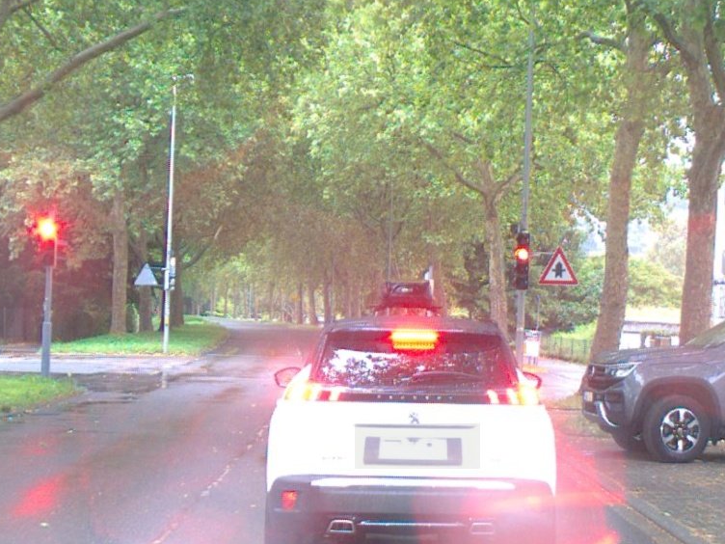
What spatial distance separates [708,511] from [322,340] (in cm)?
522

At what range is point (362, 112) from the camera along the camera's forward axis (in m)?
56.0

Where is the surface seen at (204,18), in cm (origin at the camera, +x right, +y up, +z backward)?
(-310, 475, -3108)

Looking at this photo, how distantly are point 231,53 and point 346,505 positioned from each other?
26059 millimetres

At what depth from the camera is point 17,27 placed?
3928 centimetres

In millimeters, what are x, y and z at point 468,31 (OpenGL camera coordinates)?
(2376, 5161, -35170)

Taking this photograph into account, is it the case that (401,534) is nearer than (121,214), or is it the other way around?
(401,534)

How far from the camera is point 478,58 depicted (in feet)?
123

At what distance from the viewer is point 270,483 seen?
8.97m

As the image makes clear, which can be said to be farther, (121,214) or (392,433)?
(121,214)

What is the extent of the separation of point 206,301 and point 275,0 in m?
23.6

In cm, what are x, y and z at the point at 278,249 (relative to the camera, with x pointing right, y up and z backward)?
(-48, 12, -899)

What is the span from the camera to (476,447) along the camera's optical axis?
8.84 metres

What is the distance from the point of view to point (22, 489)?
13.9 metres

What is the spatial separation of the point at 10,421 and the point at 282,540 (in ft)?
48.9

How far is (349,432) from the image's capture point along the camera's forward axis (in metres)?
8.90

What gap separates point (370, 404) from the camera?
8.86 m

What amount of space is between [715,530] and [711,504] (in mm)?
1942

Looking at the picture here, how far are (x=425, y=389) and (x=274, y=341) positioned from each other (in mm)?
909

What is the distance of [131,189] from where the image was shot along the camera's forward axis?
6914 cm
